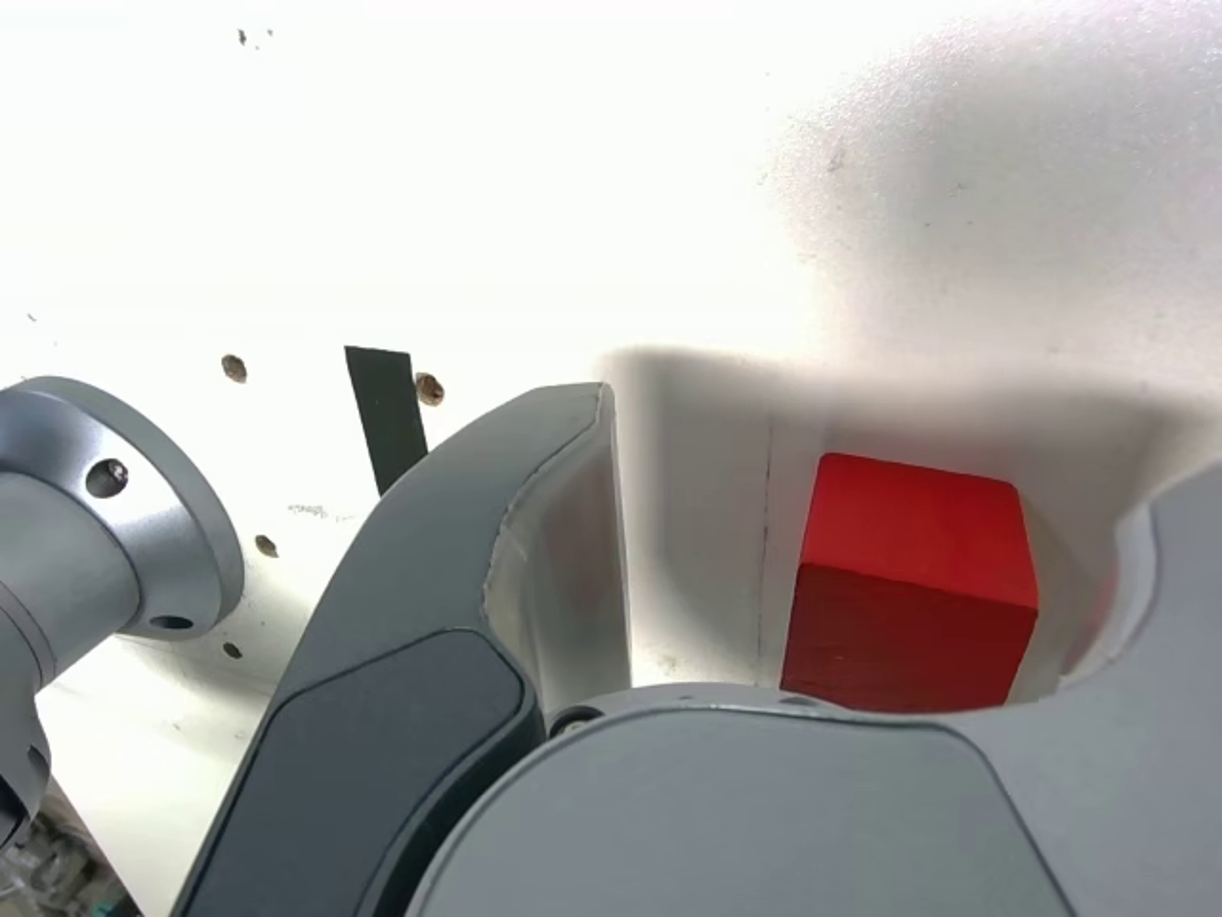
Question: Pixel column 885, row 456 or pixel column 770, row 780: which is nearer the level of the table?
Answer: pixel column 885, row 456

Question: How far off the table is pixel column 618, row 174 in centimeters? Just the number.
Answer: 0.0

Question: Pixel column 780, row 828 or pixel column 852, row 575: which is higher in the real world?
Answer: pixel column 780, row 828

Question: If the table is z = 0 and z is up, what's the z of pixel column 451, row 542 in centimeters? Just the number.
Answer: 9.1

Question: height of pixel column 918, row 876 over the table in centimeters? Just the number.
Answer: 11.7

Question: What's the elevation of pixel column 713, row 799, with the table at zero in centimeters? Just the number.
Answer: 11.5

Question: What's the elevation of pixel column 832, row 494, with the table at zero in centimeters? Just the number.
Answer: 1.8

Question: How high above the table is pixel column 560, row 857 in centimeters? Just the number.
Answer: 12.2

